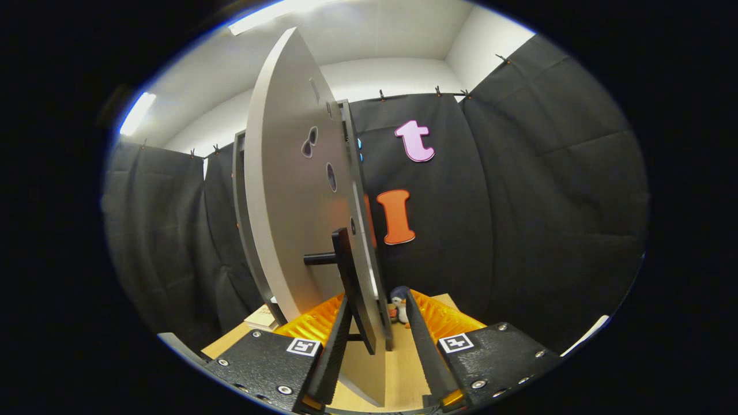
Which has the larger depth value, the point at x=456, y=127 or the point at x=233, y=110?
point at x=233, y=110
Would the point at x=418, y=178 be more than 37 centimetres from the camera in this shot?
yes
I need to know: is the point at x=254, y=219 nearer the camera than the point at x=399, y=275 is?
yes
Is the camera more than 150 centimetres away from the point at x=421, y=218?
no
What distance separates the point at x=399, y=275 from the point at x=456, y=127 (centimetres)?
87.1
Estimate the distance that separates the point at x=421, y=218 and the point at x=233, y=110. Give it in centimetres.
177.3
Does the point at x=442, y=295 sit beyond the 200 centimetres mark from the camera?
no
Work out how far the point at x=254, y=219 is from the point at x=418, y=178. Give it in centimetres.
77.1
